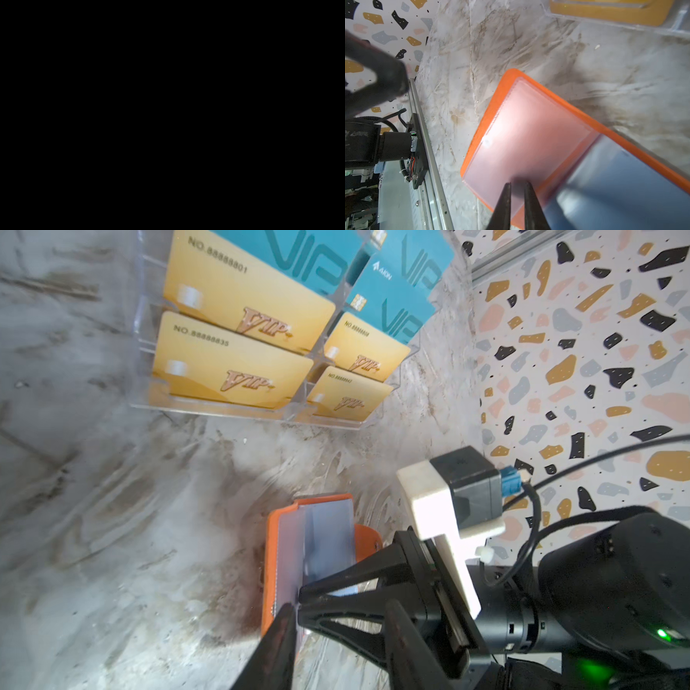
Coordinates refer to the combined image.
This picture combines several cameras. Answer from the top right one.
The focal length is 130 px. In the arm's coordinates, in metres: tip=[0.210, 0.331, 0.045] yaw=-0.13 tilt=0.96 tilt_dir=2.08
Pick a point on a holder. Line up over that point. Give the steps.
Holder: at (531, 131)
Where the gripper would land: (516, 189)
Gap right in the picture ≈ 0.019 m
Gap up in the picture ≈ 0.037 m
Picture right, in the arm's axes = (cos(yaw), sin(yaw)) = (cos(-0.13), sin(-0.13)) = (0.992, -0.130)
Picture up, in the arm's axes = (-sin(yaw), cos(yaw)) = (0.130, 0.992)
Move = gap right × picture right + gap up × picture up = 0.019 × (0.992, -0.130) + 0.037 × (0.130, 0.992) = (0.024, 0.034) m
New position = tip + move = (0.210, 0.331) + (0.024, 0.034) = (0.234, 0.365) m
Distance to move = √(0.024² + 0.034²) = 0.042 m
Lined up before the move (within 0.02 m)? 0.042 ≥ 0.02, so no
